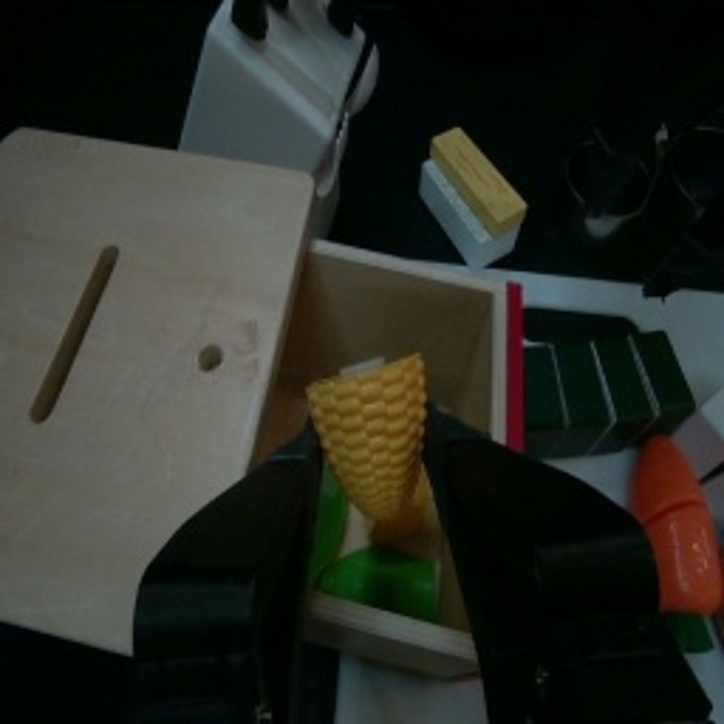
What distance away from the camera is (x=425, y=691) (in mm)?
193

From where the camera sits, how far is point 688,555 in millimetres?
187

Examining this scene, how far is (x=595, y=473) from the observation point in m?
0.233

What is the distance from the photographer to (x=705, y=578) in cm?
18.4

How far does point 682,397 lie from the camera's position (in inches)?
8.24

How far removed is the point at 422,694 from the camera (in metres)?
0.192

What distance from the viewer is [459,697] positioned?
19.2cm
